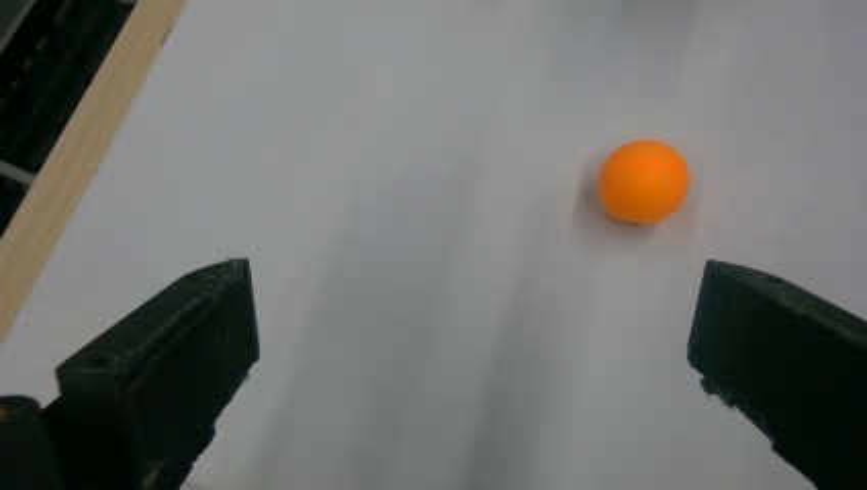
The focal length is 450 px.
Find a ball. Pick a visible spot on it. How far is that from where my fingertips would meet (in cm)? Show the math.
Where the fingertips would meet: pixel (471, 274), depth ≈ 11.4 cm
Ball: pixel (643, 182), depth ≈ 19.7 cm
Forward = object depth − fingertip depth = 19.7 − 11.4 = 8.3 cm
Right of the fingertips ≈ 8.4 cm
Down from the fingertips ≈ -3.5 cm
Distance = √(forward² + right² + down²) = √(8.3² + 8.4² + (-3.5)²) = 12.3 cm
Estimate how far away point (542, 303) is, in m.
0.23
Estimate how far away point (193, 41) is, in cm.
36.7
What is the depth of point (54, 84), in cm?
152.7
